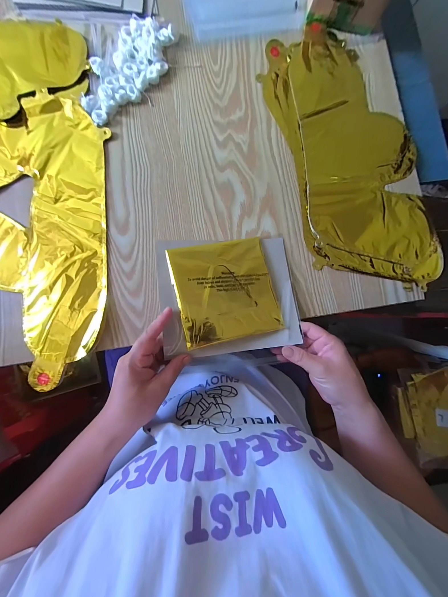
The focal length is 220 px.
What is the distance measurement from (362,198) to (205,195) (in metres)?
0.264

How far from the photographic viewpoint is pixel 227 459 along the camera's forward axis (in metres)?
0.197

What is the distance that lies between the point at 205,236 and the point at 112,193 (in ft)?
0.500

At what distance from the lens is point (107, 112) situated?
344mm

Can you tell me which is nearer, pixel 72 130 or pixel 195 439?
pixel 195 439

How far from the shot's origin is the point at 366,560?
152 mm

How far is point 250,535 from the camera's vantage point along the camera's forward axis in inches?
6.41

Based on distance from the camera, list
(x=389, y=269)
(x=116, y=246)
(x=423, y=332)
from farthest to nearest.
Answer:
(x=423, y=332) → (x=389, y=269) → (x=116, y=246)

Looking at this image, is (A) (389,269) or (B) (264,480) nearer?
(B) (264,480)

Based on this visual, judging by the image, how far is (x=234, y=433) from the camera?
0.229 m

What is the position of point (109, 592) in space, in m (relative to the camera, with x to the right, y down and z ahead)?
(-0.069, 0.176, 0.134)

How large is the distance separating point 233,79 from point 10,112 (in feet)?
1.136

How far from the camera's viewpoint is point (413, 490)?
0.863 ft

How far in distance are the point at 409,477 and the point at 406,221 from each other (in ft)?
1.210

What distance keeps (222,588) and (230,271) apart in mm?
283

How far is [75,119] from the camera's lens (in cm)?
33.7

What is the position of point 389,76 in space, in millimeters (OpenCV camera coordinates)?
(301, -404, 409)

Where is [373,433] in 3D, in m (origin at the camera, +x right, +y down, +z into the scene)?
(0.182, 0.165, 0.274)

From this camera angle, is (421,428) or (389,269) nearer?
(389,269)

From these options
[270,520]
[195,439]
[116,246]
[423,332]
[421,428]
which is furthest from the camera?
[423,332]

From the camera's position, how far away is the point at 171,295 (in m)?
0.300

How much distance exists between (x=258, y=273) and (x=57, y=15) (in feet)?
1.718

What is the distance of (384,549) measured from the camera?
0.519 feet
